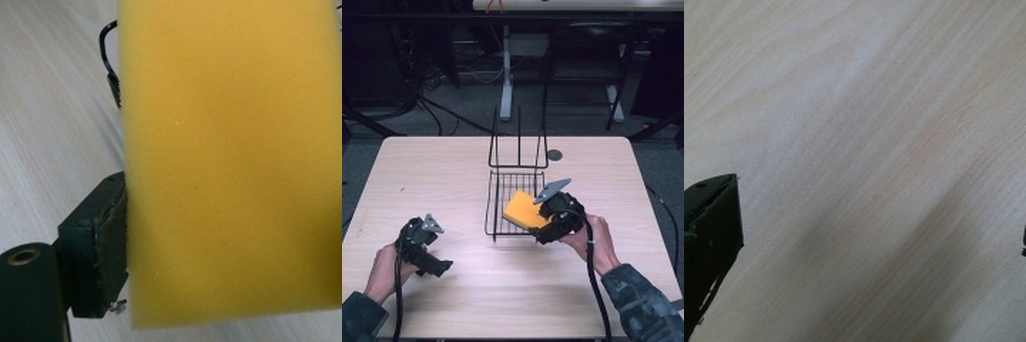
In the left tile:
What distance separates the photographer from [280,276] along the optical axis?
0.264 ft

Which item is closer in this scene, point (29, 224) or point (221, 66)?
point (221, 66)

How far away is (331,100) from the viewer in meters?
0.083

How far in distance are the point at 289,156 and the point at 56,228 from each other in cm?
16.0

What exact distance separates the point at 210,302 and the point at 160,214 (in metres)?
0.027

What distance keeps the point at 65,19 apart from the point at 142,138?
0.691 feet

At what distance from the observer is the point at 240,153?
84 millimetres

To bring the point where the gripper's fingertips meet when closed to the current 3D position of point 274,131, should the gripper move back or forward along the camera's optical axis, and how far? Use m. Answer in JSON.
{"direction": "back", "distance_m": 0.026}

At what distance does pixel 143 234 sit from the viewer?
8.6cm

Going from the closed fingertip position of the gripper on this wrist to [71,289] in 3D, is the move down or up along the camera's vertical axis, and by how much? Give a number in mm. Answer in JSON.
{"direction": "down", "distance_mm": 20}

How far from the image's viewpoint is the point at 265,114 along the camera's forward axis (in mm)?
84

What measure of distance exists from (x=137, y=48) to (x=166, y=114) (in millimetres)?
21

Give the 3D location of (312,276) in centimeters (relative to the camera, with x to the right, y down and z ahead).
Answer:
(3.8, 2.9, 7.9)

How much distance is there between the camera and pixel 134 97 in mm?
90

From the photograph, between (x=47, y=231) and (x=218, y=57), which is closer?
(x=218, y=57)

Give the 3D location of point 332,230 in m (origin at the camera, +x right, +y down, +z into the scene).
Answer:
(0.044, 0.016, 0.079)

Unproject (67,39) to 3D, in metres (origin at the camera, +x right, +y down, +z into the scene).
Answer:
(-0.077, -0.100, 0.247)

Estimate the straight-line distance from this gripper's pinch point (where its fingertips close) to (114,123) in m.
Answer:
0.136

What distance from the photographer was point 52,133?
22.1 cm

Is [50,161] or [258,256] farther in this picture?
[50,161]

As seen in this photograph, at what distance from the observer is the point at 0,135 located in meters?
0.221

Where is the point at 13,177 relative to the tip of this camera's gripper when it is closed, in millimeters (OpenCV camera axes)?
(-123, -2, 101)

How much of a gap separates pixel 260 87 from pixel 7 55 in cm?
21.9

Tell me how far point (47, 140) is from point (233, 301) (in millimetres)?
178

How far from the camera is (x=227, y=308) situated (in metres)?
0.082
